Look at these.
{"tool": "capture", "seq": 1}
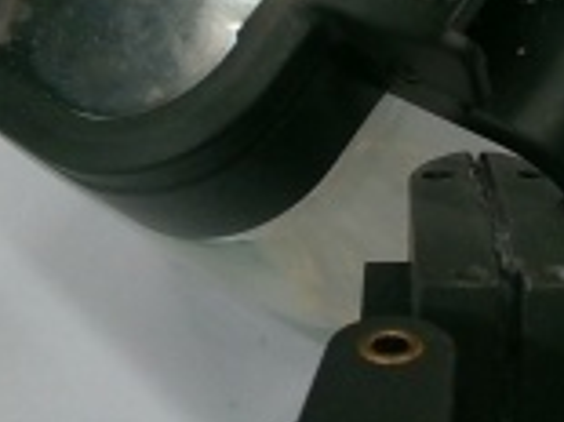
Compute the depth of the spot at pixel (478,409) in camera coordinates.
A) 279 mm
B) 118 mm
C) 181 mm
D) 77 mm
D
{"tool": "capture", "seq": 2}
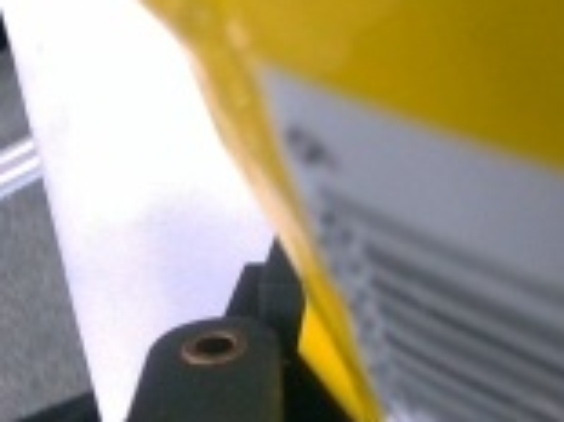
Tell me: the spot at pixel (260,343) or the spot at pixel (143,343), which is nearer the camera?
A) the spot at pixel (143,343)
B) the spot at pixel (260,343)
B
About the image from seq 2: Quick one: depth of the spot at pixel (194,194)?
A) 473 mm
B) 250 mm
B
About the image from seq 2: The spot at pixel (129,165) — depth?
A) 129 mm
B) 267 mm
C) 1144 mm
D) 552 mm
B
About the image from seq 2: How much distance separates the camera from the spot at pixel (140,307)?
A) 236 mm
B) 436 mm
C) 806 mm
A
